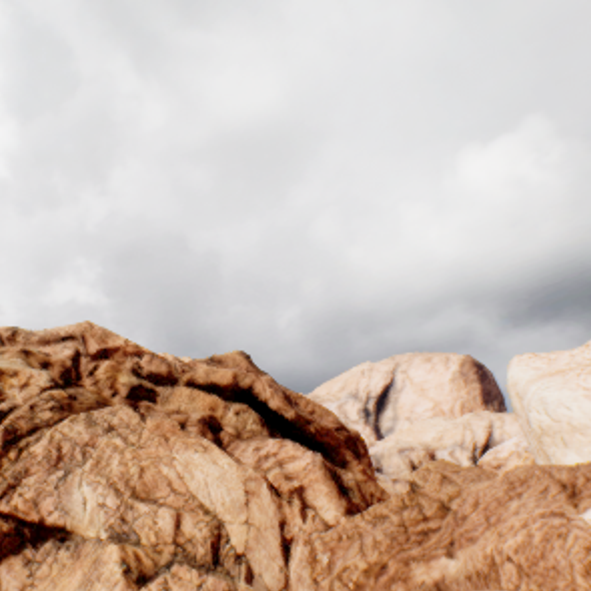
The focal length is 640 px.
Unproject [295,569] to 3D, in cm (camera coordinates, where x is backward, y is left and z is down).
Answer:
(-2822, 25, 1182)

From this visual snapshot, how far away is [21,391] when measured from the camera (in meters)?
30.3

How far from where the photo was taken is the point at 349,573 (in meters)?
27.0

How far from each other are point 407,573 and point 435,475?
7486 millimetres

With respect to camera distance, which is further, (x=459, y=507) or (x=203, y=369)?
(x=203, y=369)

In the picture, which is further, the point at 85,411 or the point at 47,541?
the point at 85,411

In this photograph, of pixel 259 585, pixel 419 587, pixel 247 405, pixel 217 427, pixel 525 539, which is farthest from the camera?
pixel 247 405

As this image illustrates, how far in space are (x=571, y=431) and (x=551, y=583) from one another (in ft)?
45.3

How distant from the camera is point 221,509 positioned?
93.4 ft

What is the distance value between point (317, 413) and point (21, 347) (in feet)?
71.0

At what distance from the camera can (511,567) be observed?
74.2 feet

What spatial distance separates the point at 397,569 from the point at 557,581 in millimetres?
5839

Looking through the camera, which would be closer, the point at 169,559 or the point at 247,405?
the point at 169,559

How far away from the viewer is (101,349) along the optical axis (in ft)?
118

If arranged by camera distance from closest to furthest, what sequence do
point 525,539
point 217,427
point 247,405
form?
point 525,539, point 217,427, point 247,405

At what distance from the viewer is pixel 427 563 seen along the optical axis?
24678mm

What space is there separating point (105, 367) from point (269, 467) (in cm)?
1083

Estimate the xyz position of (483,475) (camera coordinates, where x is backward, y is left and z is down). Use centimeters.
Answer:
(-3179, -839, 844)

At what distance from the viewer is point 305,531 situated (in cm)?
3020

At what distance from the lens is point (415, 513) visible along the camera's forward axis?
2920cm

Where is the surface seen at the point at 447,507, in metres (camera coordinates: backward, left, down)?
(-28.60, -6.09, 8.99)

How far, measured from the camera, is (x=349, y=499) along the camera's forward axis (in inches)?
1366

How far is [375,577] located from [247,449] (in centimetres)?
1014
